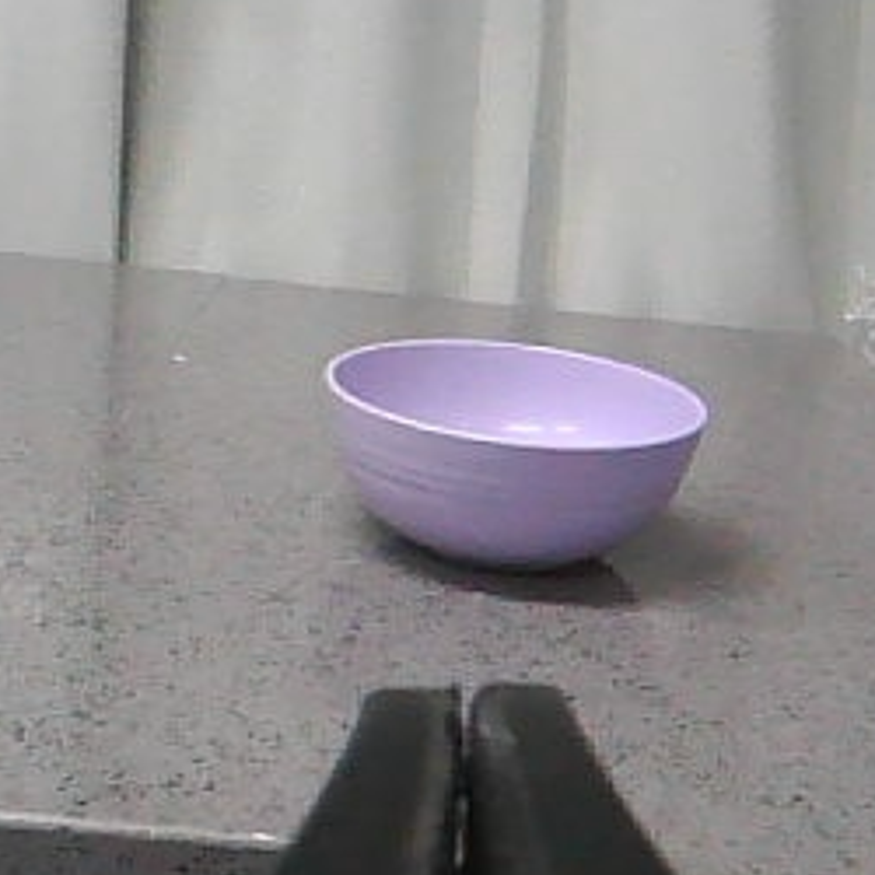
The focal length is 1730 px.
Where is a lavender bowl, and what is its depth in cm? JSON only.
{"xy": [498, 453], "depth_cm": 54.3}
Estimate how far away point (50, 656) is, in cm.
49.6
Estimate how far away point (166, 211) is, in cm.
103.5
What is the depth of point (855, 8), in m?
1.031
